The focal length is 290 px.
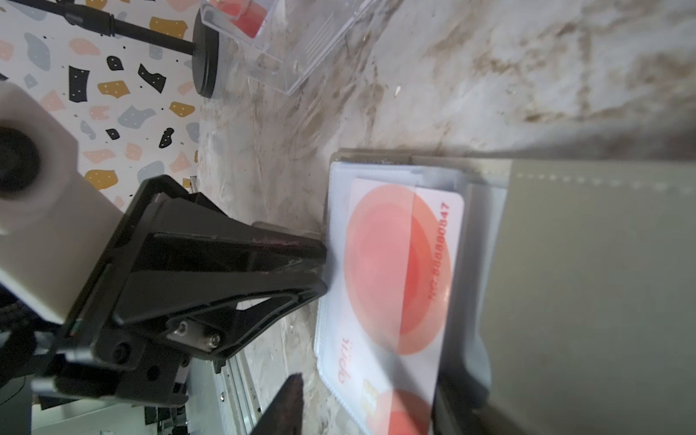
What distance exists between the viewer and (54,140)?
0.349 feet

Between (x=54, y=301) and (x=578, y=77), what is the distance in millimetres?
191

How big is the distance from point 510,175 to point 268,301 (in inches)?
4.86

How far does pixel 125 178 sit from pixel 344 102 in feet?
2.080

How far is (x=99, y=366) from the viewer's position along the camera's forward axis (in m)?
0.121

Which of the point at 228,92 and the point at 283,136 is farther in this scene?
the point at 228,92

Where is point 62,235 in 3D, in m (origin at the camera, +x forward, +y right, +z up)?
(0.128, -0.117, -0.007)

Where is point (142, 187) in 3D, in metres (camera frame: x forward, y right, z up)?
(0.169, -0.112, 0.015)

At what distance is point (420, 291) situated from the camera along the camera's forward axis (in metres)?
0.091

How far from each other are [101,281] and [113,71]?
553 millimetres

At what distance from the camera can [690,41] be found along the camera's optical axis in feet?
0.165

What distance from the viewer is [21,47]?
47.3 centimetres

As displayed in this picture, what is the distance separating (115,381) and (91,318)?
0.097 ft

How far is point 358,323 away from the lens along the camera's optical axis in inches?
4.63

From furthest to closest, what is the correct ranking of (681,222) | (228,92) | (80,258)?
(228,92) → (80,258) → (681,222)

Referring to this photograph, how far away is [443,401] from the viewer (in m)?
0.079

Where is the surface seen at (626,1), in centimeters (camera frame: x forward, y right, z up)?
(5.8, 5.8, 4.2)

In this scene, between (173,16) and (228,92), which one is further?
(173,16)

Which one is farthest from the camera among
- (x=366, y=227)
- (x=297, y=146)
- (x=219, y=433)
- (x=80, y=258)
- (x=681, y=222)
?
(x=219, y=433)

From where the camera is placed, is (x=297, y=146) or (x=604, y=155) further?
(x=297, y=146)

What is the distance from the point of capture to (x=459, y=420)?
70 millimetres

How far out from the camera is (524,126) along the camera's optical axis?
75 millimetres

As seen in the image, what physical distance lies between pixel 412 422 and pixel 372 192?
75mm
